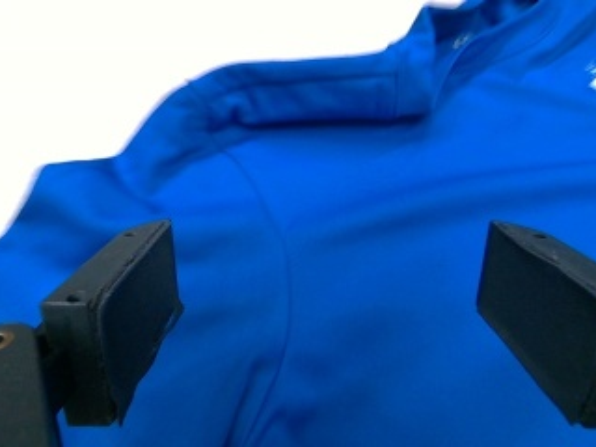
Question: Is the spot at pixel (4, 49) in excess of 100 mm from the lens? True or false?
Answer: True.

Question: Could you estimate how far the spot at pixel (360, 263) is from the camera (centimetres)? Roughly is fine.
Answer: 16 cm.

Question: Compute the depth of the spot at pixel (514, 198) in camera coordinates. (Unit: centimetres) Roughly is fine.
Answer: 17 cm.

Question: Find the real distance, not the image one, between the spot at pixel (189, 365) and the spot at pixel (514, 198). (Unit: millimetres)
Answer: 148 mm.

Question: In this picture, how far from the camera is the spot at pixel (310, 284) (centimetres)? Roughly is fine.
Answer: 15 cm.

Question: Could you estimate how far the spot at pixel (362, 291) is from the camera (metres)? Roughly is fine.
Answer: 0.15 m.

